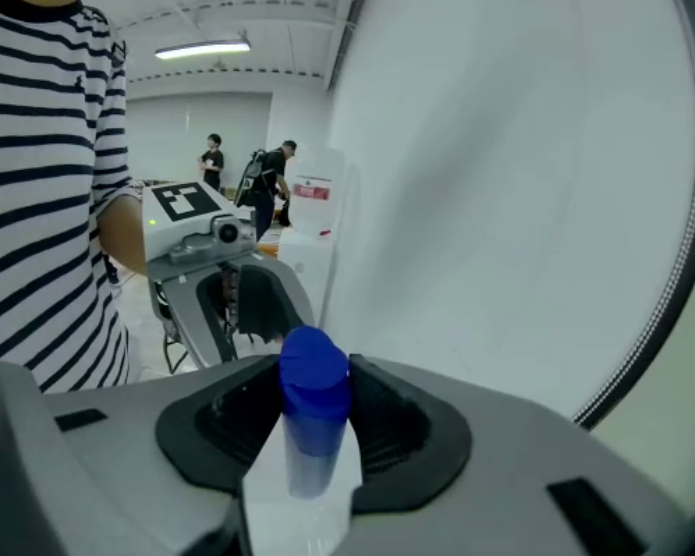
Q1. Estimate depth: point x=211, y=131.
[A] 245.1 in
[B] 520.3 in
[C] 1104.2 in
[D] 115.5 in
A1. D

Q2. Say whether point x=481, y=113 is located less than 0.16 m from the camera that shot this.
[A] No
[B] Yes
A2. A

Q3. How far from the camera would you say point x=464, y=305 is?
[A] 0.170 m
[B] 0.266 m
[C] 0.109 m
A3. B

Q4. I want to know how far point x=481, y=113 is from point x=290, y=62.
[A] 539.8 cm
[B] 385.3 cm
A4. B

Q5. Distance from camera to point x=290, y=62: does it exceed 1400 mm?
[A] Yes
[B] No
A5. A

